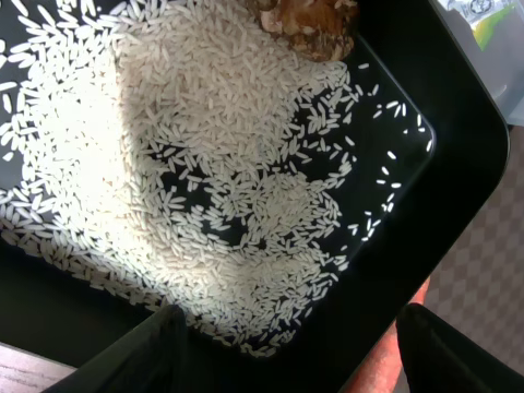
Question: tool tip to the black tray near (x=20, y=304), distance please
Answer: 9.9 cm.

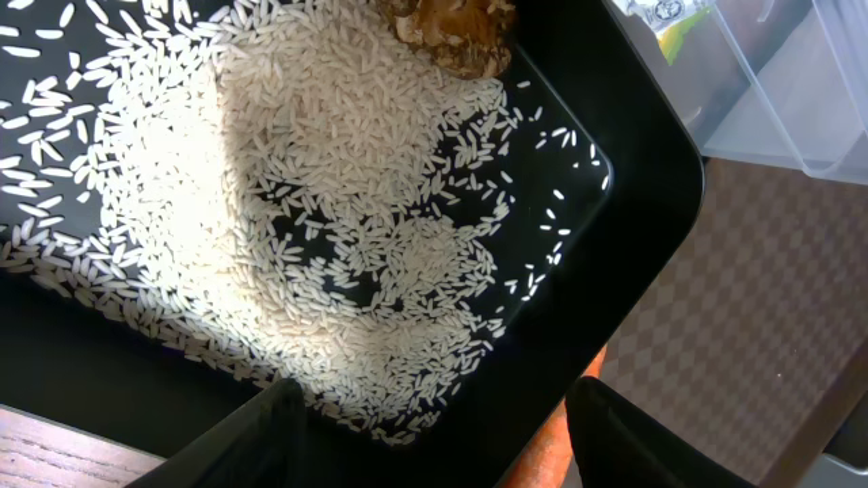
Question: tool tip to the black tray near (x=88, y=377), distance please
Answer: 10.0 cm.

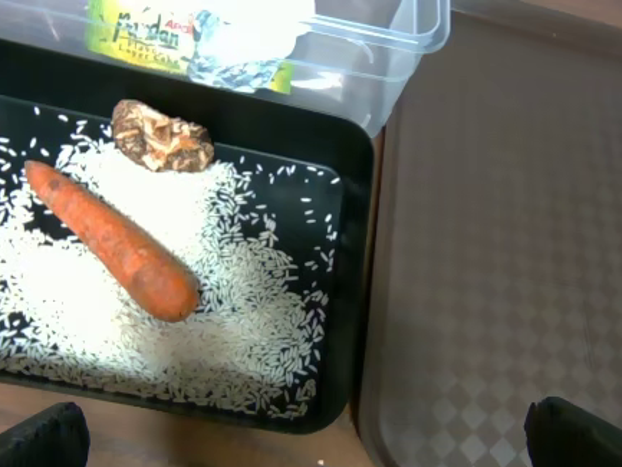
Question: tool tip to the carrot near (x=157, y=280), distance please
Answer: 16.0 cm.

